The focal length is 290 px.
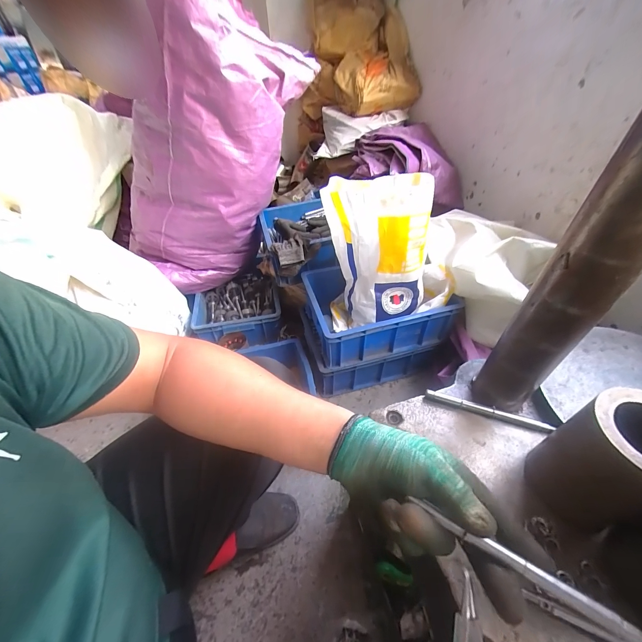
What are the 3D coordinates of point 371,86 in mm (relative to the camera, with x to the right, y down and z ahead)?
(183, -850, 1054)

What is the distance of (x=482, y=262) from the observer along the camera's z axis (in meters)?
0.72

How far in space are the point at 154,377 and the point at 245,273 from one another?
0.93m

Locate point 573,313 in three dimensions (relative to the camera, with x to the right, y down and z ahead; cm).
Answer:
(23.9, -0.7, 27.5)

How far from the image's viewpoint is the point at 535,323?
0.992 feet

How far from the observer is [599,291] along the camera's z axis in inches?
9.93

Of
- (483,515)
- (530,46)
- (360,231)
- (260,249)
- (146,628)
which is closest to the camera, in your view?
(483,515)

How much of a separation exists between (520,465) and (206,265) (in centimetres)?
96.1

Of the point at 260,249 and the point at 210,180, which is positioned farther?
the point at 260,249

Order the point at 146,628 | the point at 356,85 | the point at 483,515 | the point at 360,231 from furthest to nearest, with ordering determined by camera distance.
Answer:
1. the point at 356,85
2. the point at 360,231
3. the point at 146,628
4. the point at 483,515

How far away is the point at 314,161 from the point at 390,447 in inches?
49.54

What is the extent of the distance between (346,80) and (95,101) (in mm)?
1999

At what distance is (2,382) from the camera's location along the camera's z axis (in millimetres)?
196

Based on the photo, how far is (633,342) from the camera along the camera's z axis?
1.472 feet

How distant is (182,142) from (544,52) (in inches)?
38.30

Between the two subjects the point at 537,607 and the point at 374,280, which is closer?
the point at 537,607

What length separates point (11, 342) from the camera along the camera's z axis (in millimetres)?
203

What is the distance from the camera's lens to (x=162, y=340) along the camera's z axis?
0.36m

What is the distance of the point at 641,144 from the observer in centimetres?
19.6

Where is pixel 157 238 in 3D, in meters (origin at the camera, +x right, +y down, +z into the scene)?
(-0.518, -0.262, 0.921)

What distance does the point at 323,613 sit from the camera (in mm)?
581

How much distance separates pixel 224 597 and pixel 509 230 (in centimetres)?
111.6

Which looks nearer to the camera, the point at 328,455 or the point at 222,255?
the point at 328,455
